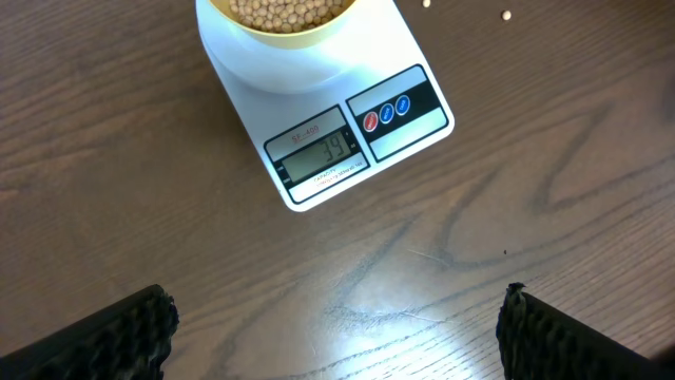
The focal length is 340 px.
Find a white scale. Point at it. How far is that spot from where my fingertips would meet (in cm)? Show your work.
Where the fingertips would meet: pixel (337, 311), depth ≈ 9.5 cm
White scale: pixel (333, 132), depth ≈ 26.9 cm
Ahead = object depth - fingertip depth = 26.9 - 9.5 = 17.4 cm
Right of the fingertips ≈ -0.5 cm
Down from the fingertips ≈ -7.9 cm
Distance = √(ahead² + right² + down²) = √(17.4² + (-0.5)² + (-7.9)²) = 19.1 cm
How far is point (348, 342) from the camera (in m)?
0.278
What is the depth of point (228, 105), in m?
0.290
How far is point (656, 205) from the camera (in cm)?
28.7
